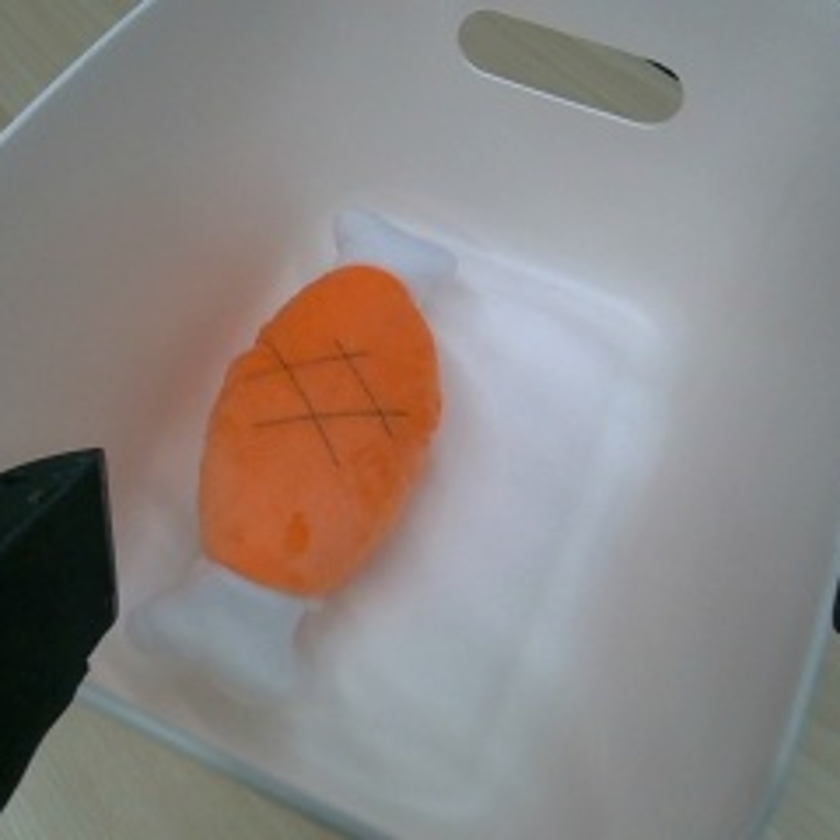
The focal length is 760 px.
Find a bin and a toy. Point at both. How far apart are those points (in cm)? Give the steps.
Bin: pixel (747, 264), depth ≈ 27.8 cm
Toy: pixel (327, 428), depth ≈ 24.3 cm
Gap across the image ≈ 16.2 cm
Depth gap = 27.8 − 24.3 = 3.5 cm
Distance = √(gap across the image² + depth gap²) = √(16.2² + 3.5²) = 16.6 cm
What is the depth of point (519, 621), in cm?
26.8
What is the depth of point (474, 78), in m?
0.29
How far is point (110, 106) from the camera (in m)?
0.20
